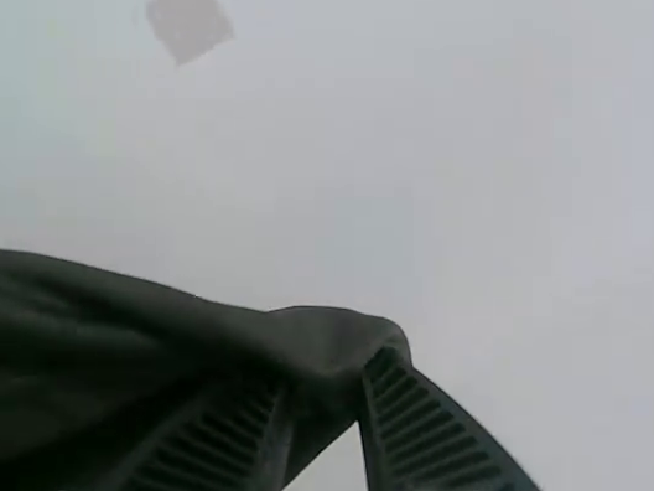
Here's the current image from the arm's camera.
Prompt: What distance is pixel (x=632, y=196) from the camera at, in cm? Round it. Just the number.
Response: 52

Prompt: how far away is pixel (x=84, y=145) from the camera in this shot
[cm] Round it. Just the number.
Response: 53

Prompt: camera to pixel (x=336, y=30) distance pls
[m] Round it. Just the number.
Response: 0.53

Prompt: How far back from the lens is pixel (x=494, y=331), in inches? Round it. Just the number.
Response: 21

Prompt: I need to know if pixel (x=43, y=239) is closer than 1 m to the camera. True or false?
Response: true

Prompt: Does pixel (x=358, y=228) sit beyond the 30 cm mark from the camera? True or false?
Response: true

